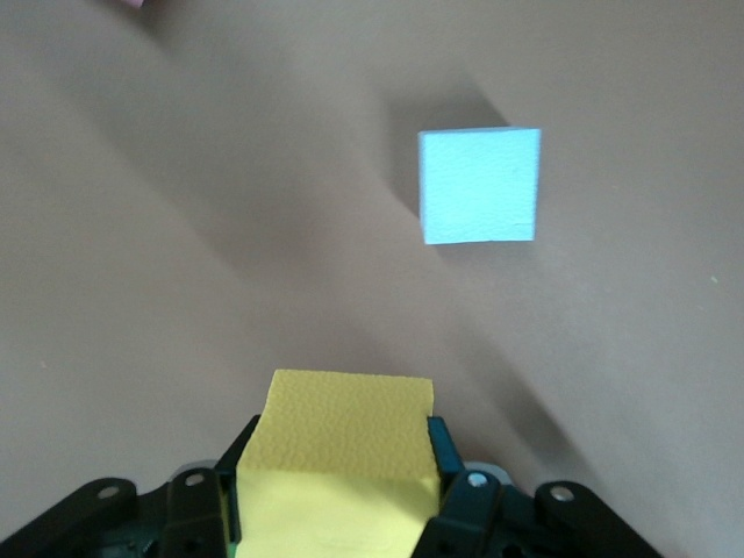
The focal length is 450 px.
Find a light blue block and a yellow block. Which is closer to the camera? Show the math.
Light blue block: at (479, 173), depth ~ 23.8 cm
Yellow block: at (340, 479), depth ~ 11.4 cm
Comparison: 11.4 < 23.8
Closer: yellow block
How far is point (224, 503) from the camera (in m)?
0.111
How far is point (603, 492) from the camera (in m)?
0.380
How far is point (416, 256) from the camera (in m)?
0.318
